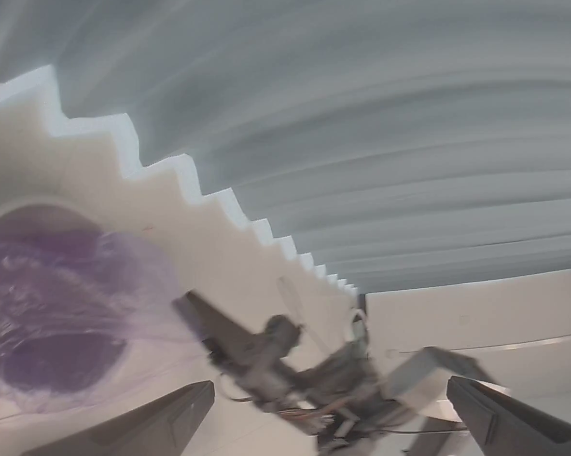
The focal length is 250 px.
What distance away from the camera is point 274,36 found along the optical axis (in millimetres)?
369

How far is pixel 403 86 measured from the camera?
1.431 feet

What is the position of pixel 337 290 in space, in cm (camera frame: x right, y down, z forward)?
(38.0, 46.2, 177.2)

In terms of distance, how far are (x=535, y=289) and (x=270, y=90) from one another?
2.418 meters

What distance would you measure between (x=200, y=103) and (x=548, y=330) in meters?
2.630

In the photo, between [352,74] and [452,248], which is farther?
[452,248]

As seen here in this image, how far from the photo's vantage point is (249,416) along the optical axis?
70.7 centimetres

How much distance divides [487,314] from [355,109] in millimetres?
2102

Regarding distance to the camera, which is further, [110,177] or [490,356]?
[490,356]

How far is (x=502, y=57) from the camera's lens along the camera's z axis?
243mm

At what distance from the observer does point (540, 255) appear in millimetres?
1028

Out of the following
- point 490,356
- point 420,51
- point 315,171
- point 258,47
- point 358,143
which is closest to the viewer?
point 420,51

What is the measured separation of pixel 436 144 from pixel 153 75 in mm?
579

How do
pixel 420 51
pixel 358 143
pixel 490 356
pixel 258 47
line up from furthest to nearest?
pixel 490 356
pixel 358 143
pixel 258 47
pixel 420 51

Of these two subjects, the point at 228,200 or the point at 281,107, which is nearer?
the point at 281,107

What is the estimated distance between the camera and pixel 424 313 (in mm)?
1890

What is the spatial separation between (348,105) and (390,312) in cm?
204.7

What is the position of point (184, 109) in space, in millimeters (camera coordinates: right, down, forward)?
(-209, -244, 484)

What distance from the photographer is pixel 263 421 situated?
2.491 feet

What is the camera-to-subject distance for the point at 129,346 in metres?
0.270

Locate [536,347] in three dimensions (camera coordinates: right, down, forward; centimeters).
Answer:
(201.7, 92.9, 125.0)

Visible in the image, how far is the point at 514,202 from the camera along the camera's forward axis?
61.5 cm

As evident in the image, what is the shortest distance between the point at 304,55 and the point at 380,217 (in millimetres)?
619
